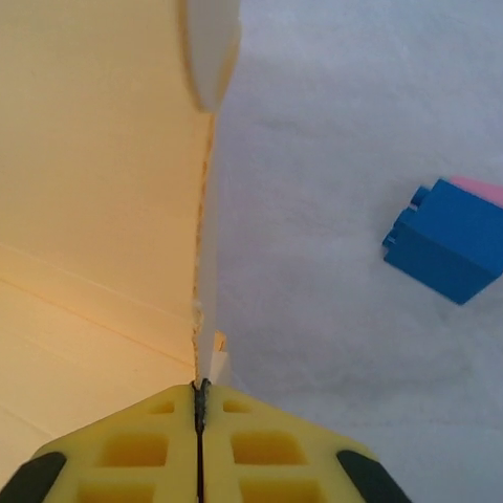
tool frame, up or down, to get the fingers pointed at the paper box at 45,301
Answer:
down
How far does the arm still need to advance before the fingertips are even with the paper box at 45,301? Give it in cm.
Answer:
10.1
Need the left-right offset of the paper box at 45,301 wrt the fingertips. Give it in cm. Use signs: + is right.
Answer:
-7.4
